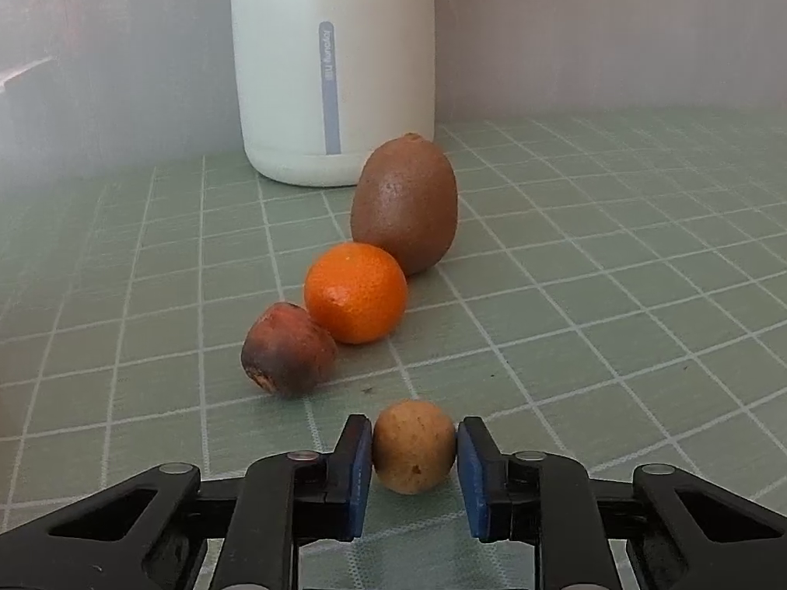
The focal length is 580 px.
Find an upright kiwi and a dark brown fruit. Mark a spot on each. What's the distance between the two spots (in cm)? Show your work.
Upright kiwi: pixel (405, 204), depth ≈ 23.4 cm
Dark brown fruit: pixel (288, 347), depth ≈ 18.3 cm
Difference in the image plane ≈ 6.5 cm
Depth difference = 23.4 - 18.3 = 5.1 cm
Straight-line distance = √(difference in the image plane² + depth difference²) = √(6.5² + 5.1²) = 8.3 cm
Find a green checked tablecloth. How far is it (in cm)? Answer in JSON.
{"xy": [689, 315], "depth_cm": 23.4}
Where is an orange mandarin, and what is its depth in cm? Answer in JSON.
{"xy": [355, 293], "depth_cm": 20.5}
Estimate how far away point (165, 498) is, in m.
0.082
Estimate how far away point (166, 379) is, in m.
0.205
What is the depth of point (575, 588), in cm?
6.3
